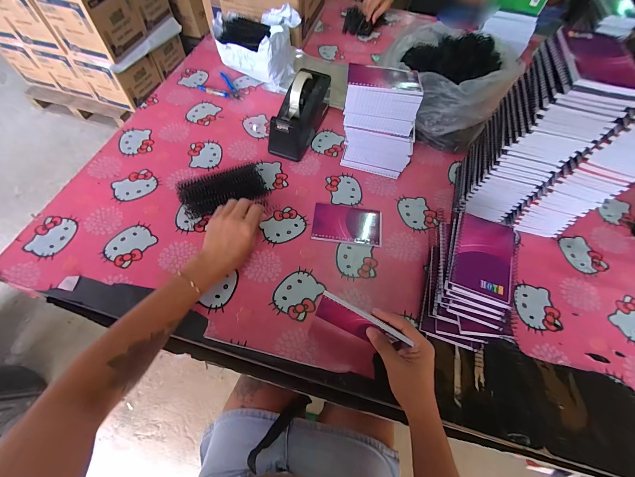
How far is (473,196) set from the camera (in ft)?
1.738

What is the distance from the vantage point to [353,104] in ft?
1.702

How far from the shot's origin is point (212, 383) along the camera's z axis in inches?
47.01

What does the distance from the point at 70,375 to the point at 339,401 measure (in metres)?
0.336

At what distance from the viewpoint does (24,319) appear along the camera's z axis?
4.061 feet

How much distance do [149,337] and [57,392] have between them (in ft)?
0.315

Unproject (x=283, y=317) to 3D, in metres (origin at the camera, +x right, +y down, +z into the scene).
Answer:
(-0.055, 0.128, 0.457)

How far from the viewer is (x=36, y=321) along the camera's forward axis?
1.254 m

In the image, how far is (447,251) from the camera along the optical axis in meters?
0.443

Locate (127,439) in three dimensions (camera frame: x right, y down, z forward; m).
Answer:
(-0.727, 0.768, 1.070)

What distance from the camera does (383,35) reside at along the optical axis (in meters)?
0.930

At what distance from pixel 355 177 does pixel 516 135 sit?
0.961 feet

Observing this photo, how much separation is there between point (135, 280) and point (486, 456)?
1409 millimetres

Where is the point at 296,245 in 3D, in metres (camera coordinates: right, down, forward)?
(-0.040, 0.014, 0.523)

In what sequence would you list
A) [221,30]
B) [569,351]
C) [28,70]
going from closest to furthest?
[569,351] < [221,30] < [28,70]

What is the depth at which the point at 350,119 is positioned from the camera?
1.788 ft

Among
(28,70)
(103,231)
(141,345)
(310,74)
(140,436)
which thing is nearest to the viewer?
(141,345)

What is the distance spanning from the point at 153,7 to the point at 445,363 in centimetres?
249.3

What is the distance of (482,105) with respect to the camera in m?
0.597

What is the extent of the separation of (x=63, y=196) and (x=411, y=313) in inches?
27.52

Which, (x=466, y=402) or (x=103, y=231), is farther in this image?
(x=103, y=231)

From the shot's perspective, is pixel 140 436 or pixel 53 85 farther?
pixel 53 85
